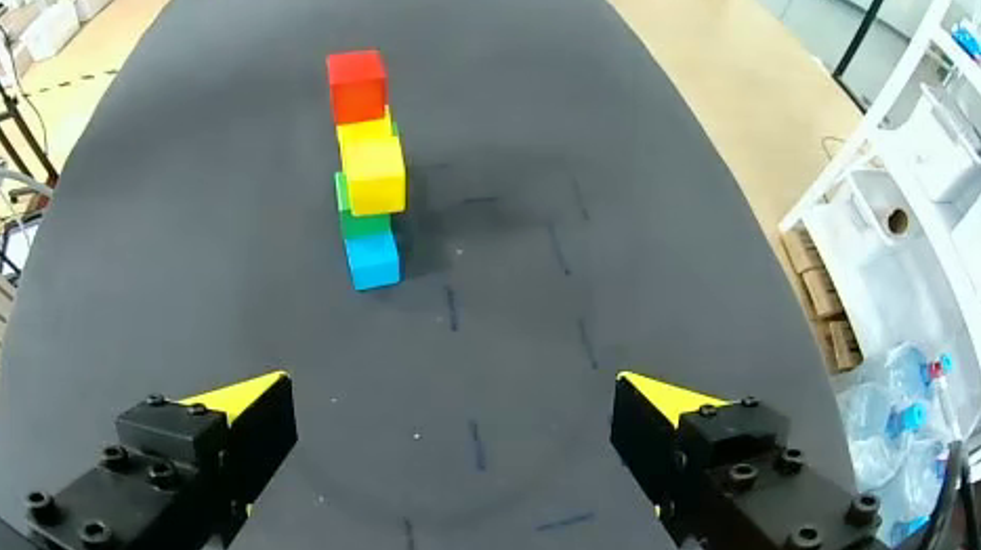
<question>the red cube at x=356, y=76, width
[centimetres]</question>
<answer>3</answer>
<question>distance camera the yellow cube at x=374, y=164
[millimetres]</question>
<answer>228</answer>
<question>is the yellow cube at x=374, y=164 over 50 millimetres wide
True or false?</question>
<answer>False.</answer>
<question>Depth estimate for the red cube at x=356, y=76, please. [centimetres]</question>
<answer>23</answer>
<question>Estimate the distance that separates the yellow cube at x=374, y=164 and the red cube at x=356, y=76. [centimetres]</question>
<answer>5</answer>
